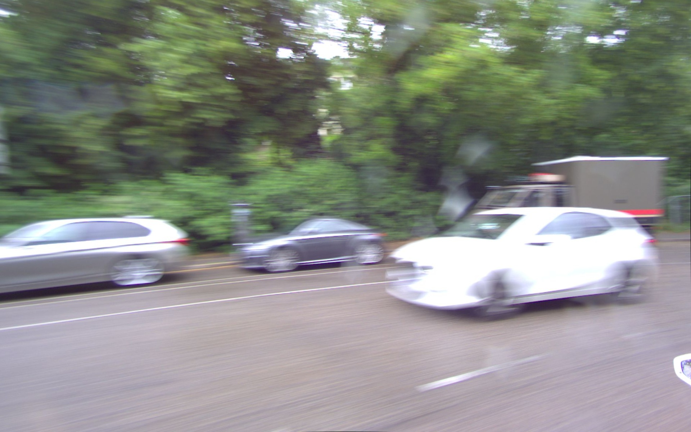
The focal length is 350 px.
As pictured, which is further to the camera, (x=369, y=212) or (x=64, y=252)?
(x=369, y=212)

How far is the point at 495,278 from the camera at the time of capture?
16.5 ft

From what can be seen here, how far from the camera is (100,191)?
12817 mm

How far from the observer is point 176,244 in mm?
7897

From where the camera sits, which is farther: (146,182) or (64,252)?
(146,182)

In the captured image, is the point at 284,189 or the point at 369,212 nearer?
the point at 284,189

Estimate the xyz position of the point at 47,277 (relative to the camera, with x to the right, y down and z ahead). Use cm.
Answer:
(-560, 106, 660)

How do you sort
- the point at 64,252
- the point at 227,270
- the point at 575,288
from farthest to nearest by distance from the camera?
the point at 227,270 → the point at 64,252 → the point at 575,288

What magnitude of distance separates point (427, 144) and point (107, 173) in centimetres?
1396

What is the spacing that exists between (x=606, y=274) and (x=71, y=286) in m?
9.76

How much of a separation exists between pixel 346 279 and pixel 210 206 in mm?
6748

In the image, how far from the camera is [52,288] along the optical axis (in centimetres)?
679

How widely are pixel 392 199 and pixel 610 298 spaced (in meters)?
9.47

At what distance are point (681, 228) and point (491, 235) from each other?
644 inches

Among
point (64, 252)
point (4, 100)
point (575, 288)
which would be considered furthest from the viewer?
point (4, 100)

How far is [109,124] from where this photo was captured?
13087 millimetres

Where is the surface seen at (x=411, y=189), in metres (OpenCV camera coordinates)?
(2.68, -1.19, 15.00)

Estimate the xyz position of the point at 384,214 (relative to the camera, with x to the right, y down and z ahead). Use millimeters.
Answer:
(1491, -185, 14425)

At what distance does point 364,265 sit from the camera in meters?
9.26

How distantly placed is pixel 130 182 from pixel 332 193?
6764mm

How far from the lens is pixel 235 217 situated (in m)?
12.3

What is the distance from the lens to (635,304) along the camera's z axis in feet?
18.8

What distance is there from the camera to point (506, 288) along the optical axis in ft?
16.7
